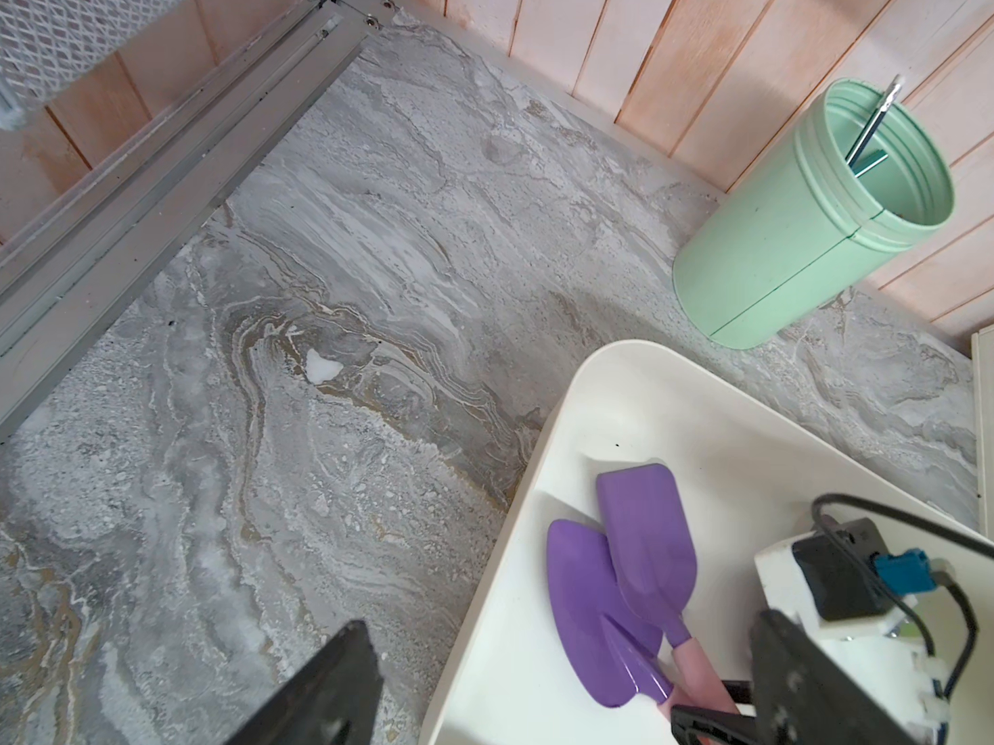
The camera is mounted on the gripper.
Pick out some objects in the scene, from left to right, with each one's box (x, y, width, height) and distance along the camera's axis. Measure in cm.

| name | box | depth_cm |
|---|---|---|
| purple shovel | [547, 520, 140, 197] | 25.3 |
| mint green canister | [673, 79, 281, 270] | 27.1 |

